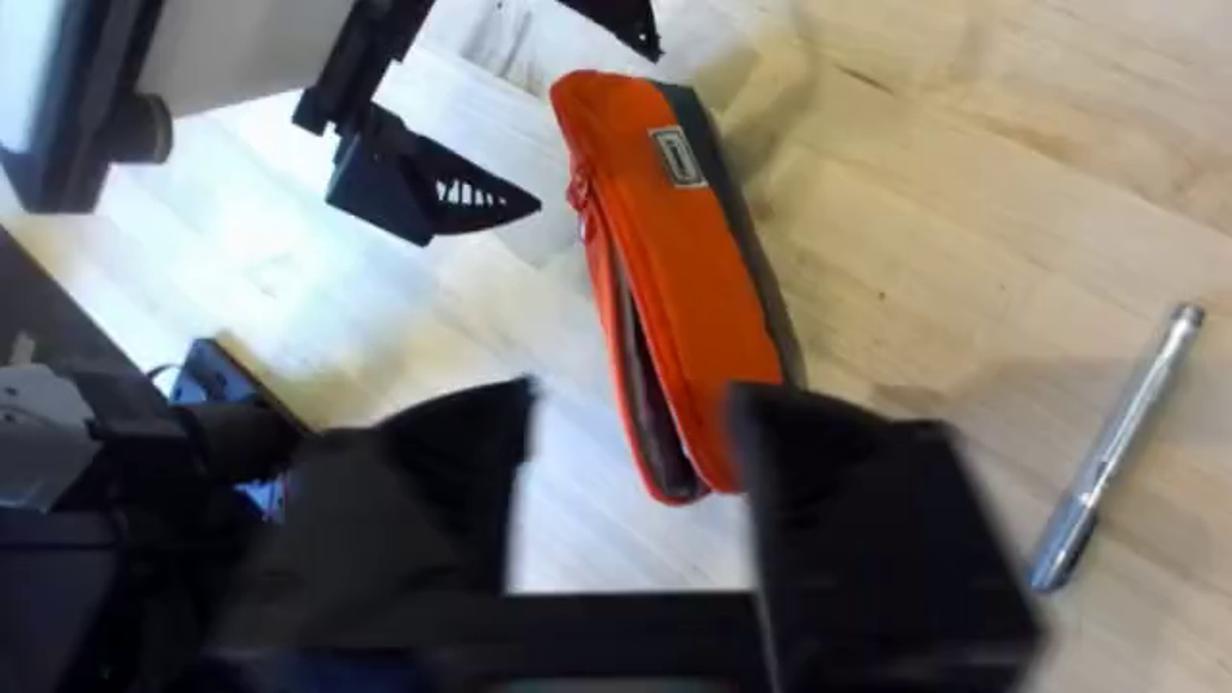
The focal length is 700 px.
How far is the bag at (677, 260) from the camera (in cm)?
35.0
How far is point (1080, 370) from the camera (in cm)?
32.2
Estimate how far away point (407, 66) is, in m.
0.494
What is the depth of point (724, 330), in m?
0.327
